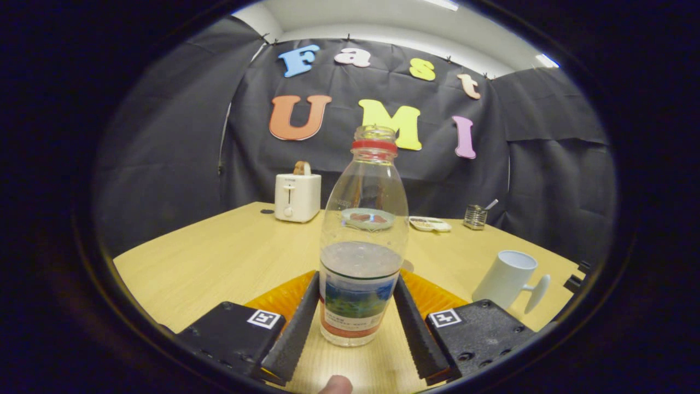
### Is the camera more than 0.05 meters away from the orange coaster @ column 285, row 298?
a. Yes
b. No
a

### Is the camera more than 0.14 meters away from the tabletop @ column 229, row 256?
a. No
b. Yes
b

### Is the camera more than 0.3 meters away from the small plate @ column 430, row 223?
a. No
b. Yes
b

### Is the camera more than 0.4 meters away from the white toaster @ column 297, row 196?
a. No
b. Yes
b

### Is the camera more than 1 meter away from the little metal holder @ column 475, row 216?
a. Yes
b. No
b

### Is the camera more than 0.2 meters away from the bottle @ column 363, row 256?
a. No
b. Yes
a

